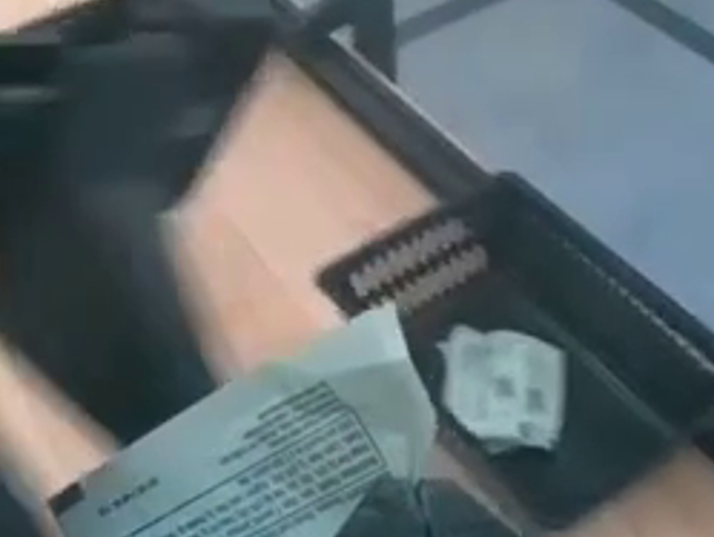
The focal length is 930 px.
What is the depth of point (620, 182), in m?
1.747
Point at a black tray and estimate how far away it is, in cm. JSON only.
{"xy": [617, 348], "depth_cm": 41.6}
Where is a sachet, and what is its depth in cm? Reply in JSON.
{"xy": [494, 389], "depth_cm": 41.2}
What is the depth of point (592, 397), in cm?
42.0
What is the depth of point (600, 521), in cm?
38.6
